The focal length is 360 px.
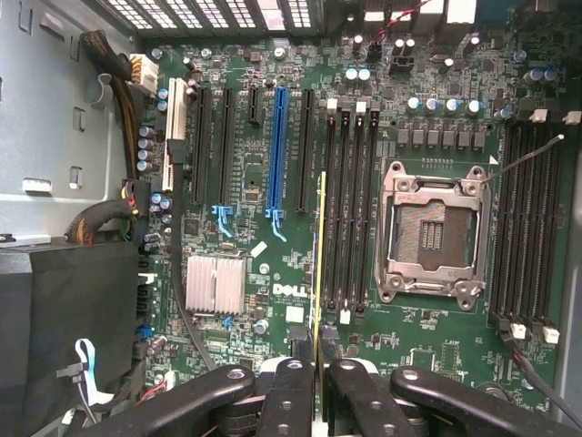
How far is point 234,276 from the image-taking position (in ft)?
0.893

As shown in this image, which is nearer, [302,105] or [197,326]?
[302,105]

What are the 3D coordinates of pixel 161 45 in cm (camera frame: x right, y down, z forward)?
(-10.4, -14.4, 28.7)

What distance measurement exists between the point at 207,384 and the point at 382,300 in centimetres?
19.4

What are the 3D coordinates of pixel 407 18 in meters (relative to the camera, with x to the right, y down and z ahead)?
(0.082, -0.141, 0.245)

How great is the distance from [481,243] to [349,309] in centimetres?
10.4

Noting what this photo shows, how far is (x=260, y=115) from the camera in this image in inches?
10.72

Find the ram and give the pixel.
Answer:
[319,264]

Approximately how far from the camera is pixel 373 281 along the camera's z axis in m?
0.265

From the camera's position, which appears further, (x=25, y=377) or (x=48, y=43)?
(x=48, y=43)

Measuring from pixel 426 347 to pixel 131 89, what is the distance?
295mm

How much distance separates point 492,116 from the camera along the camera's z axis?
0.825 feet

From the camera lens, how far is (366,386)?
94 mm

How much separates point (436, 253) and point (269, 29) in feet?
0.672

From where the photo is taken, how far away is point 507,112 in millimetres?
244

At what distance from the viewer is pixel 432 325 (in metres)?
0.261

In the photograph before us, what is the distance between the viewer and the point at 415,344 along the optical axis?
26.3cm

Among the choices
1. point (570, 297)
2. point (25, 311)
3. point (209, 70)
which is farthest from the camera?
point (209, 70)
